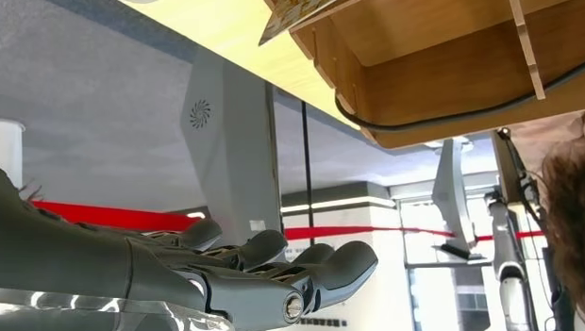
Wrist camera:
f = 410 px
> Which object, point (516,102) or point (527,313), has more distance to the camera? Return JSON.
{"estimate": "point (527,313)"}
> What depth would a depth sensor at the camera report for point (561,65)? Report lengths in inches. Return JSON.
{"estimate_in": 9.3}
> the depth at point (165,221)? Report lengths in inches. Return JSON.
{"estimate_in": 45.7}
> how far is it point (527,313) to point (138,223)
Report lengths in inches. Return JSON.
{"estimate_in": 60.8}
